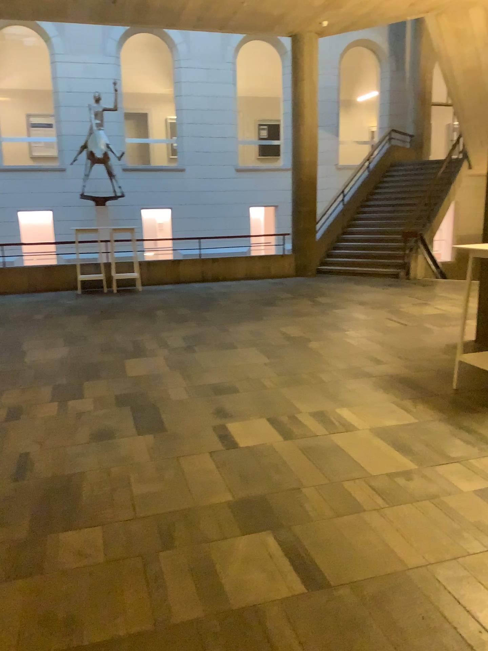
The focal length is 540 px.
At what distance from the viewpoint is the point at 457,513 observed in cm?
266

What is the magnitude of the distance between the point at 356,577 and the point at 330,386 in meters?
2.40

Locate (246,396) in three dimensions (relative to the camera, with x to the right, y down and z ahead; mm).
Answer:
(29, 639, 4402)

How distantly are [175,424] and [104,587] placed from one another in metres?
1.70

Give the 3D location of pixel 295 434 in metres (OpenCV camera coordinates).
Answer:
(0.35, 0.79, 3.64)

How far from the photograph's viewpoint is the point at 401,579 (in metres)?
2.21

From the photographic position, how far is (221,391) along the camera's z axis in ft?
14.9

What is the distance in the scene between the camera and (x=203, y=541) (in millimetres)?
2492

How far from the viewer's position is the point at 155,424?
12.7ft

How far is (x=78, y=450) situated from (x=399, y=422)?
2.18 m

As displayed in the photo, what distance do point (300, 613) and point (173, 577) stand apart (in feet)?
1.81

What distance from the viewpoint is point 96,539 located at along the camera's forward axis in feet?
8.28

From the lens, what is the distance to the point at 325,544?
2.45m

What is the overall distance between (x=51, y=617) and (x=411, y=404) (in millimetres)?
2933

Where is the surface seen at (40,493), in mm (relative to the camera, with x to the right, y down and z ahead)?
(-1101, 952, 2938)

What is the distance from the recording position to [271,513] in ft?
8.89

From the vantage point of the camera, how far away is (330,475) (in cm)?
307
